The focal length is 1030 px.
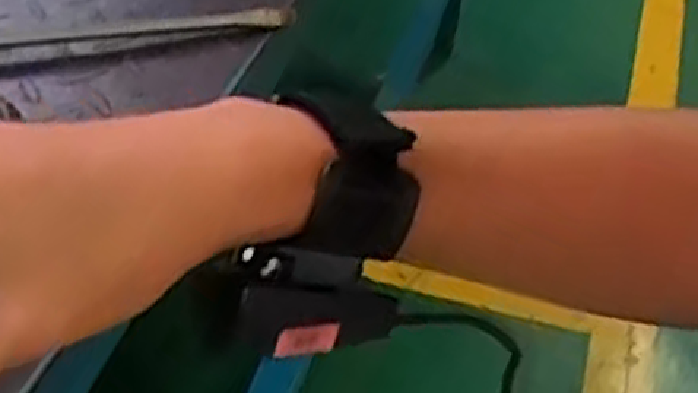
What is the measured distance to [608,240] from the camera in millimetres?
386

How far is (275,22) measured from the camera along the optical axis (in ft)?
1.839

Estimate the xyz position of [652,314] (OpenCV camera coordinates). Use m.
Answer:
(0.115, 0.045, 0.404)

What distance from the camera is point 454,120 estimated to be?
0.365 meters

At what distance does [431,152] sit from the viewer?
34.8 centimetres

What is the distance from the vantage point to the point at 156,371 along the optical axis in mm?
721

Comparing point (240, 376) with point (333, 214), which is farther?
point (240, 376)

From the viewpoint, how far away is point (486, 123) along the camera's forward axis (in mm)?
374

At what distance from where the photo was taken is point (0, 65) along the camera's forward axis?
0.518 m

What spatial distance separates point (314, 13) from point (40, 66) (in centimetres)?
105.0

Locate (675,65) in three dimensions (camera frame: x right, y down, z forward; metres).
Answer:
(0.540, -0.219, 1.740)

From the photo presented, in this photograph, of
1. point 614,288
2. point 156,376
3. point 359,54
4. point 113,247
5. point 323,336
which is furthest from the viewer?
point 359,54

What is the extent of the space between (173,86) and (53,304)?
21.9 centimetres

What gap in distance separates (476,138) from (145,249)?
0.420 feet

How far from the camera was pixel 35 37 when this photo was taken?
53.1 cm

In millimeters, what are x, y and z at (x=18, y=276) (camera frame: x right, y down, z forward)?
(-97, 24, 298)

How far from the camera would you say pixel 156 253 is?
1.011 ft

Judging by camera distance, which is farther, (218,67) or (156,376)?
(156,376)

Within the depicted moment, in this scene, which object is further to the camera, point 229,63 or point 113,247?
point 229,63

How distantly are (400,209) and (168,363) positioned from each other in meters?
0.424

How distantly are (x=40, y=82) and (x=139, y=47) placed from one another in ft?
0.191

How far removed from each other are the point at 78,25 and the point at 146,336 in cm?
25.7

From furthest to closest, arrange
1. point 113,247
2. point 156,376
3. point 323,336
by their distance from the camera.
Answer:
point 156,376 > point 323,336 > point 113,247
